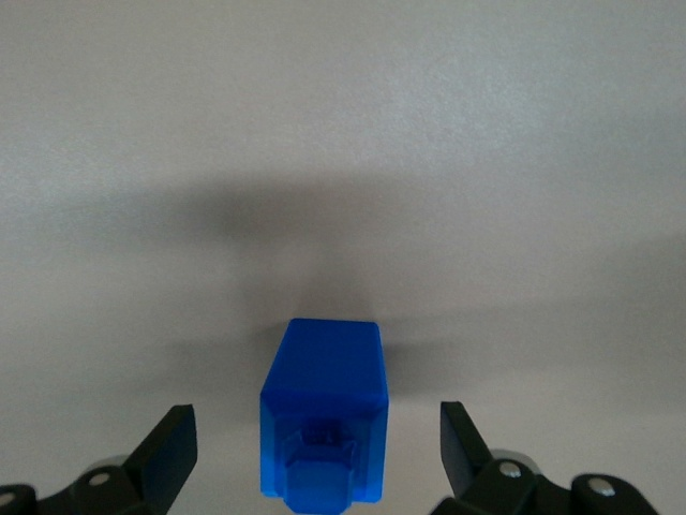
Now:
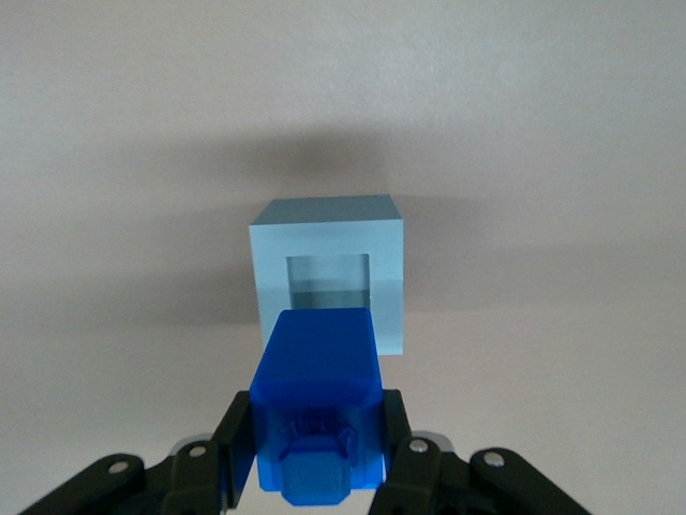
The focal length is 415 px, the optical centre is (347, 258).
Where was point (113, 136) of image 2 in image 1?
[583, 121]
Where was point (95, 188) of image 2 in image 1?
[537, 206]
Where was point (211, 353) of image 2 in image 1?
[659, 460]
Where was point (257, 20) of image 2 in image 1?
out of view
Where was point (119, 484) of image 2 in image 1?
on the gripper
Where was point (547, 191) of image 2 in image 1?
out of view
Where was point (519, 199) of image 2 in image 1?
out of view
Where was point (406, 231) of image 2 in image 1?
out of view
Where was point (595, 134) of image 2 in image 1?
out of view
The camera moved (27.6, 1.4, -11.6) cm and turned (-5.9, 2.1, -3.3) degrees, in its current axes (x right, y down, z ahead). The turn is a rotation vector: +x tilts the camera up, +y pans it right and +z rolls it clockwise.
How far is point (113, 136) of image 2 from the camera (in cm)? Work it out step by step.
In image 1: (583, 121)
Lens distortion: small
With the camera's turn undone = (583, 121) rotated by (5.9, -2.1, 3.3) degrees = (581, 89)
Disparity in x = 581 - 113 = 468 px
Pixels from centre = 581 - 347 = 234 px
Depth = (focal length * move right - pixels from centre * move ahead) / disparity = (415 * 27.6 - 234 * (-11.6)) / 468 = (11454 - (-2714.4)) / 468 = 14168.4 / 468 = 30.3 cm
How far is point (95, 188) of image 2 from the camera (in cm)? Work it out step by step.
In image 1: (537, 206)
Lens distortion: small
With the camera's turn undone = (537, 206) rotated by (5.9, -2.1, 3.3) degrees = (526, 174)
Disparity in x = 526 - 95 = 431 px
Pixels from centre = 526 - 347 = 179 px
Depth = (focal length * move right - pixels from centre * move ahead) / disparity = (415 * 27.6 - 179 * (-11.6)) / 431 = (11454 - (-2076.4)) / 431 = 13530.4 / 431 = 31.4 cm
